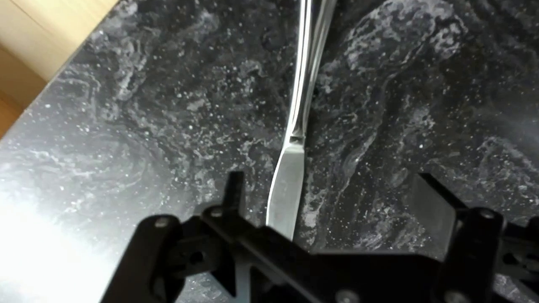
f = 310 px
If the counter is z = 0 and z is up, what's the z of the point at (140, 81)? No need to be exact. roughly 0 centimeters
